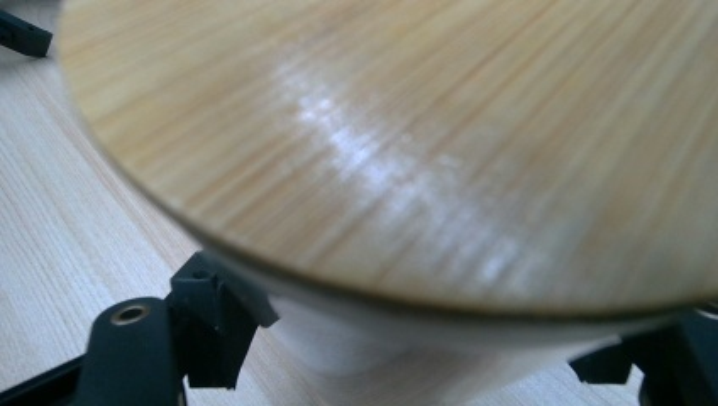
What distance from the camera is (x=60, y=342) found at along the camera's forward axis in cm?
16.2

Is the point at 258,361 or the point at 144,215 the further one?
the point at 144,215

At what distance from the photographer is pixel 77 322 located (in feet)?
0.548

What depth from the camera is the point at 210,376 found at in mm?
75

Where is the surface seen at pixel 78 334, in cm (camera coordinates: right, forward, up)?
(-12.6, 16.4, -5.9)

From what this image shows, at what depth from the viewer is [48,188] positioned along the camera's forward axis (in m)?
0.207

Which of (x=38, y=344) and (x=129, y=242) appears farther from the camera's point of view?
(x=129, y=242)

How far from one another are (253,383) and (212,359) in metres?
0.093

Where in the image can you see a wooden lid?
(407,144)

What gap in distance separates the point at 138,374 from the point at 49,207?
7.91 inches

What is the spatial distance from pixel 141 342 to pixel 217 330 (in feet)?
0.049

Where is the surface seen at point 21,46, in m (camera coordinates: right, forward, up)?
(-0.238, 0.259, 0.110)

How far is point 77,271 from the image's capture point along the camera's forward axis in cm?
18.0

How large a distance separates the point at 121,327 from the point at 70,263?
0.156 metres

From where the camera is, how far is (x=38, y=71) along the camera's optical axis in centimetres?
26.2

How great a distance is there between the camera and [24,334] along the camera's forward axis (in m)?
0.164

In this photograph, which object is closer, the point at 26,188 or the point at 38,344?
the point at 38,344

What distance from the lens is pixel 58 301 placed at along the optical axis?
17.2 centimetres
